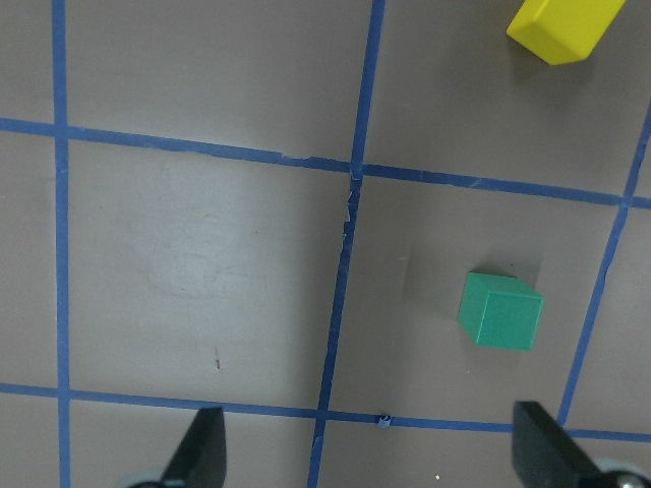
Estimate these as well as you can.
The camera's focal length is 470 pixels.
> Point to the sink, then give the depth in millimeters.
not in view
